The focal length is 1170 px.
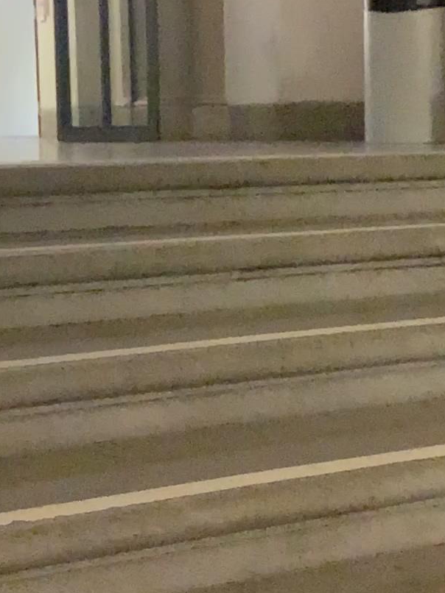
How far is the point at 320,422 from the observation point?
210 centimetres

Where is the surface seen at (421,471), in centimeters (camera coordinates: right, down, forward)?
(33, 30, 199)

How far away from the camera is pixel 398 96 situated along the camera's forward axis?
14.6 feet

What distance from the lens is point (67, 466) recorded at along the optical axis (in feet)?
6.31

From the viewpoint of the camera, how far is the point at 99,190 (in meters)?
2.66

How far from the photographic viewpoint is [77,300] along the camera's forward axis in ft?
7.53

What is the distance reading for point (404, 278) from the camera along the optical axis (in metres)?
2.57

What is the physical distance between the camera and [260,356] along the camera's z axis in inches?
87.9

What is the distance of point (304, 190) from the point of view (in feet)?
9.44

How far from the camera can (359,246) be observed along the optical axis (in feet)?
8.79
